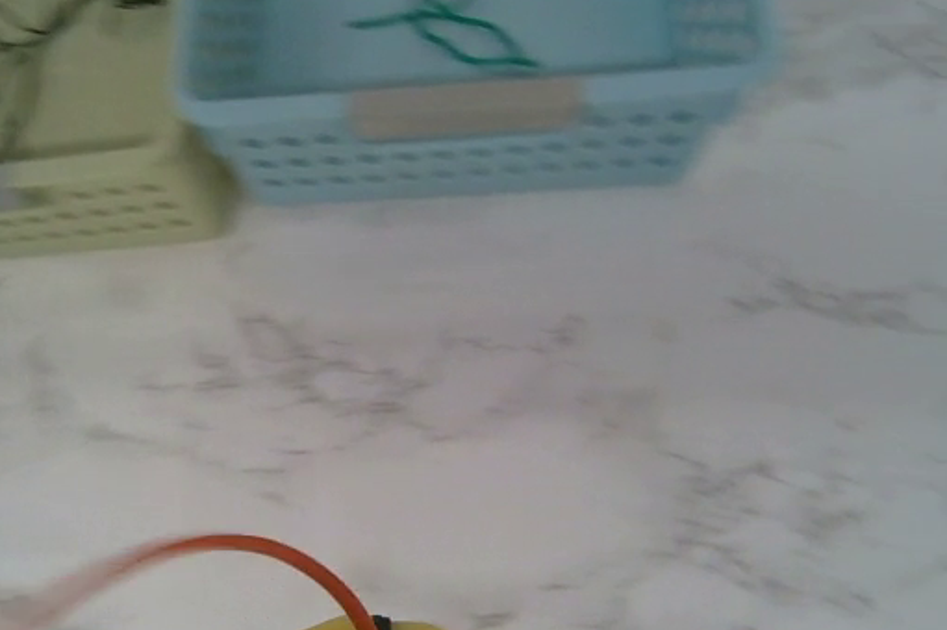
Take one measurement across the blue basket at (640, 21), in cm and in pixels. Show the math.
Real size ≈ 20.2 cm
Edges: (178, 65), (768, 65)
Size in the image = 768 - 178 = 590 px
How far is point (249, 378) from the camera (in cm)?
31.9
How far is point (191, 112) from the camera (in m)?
0.26
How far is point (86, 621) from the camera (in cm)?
29.8
